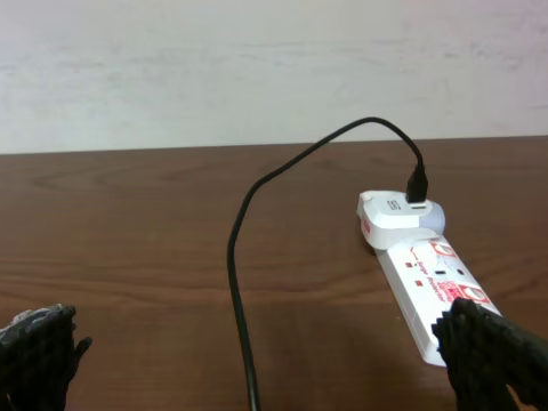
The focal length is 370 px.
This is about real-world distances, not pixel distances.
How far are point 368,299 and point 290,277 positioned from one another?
7.0 cm

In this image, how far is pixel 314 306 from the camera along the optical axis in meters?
0.314

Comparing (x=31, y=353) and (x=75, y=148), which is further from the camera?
(x=75, y=148)

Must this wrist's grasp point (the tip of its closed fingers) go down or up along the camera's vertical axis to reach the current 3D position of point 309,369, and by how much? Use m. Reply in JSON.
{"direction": "down", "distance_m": 0.082}

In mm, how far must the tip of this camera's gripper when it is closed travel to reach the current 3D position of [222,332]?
211

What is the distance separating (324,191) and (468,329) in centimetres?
39.1

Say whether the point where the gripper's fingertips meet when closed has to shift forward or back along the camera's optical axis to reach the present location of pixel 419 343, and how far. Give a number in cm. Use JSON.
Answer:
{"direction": "forward", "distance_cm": 18.1}

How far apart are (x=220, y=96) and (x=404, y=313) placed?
1.361 feet

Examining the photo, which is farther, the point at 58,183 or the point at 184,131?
the point at 184,131

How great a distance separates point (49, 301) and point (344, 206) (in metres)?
0.322

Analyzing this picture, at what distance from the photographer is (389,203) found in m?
0.348

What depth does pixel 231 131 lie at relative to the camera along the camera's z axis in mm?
601

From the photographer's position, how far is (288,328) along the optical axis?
295mm

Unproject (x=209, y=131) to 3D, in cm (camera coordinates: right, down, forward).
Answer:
(-10.6, -12.0, 59.9)

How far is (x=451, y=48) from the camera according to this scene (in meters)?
0.550

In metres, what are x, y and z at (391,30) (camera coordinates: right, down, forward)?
(0.165, -0.249, 0.533)

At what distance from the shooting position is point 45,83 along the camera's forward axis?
21.52 inches

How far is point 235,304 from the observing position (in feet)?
1.033

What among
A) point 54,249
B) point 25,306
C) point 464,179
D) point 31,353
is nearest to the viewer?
point 31,353

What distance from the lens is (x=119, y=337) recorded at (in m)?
0.289

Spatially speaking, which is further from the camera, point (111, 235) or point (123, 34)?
point (123, 34)

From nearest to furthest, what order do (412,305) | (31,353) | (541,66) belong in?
(31,353), (412,305), (541,66)

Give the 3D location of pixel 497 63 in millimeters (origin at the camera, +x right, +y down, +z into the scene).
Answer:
(329, -210, 564)

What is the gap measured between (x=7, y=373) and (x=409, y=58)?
23.67 inches

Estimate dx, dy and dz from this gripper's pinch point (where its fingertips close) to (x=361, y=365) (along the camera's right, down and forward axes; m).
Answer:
(0.068, 0.079, 0.171)

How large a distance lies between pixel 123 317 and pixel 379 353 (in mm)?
207

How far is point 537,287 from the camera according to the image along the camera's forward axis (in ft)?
1.091
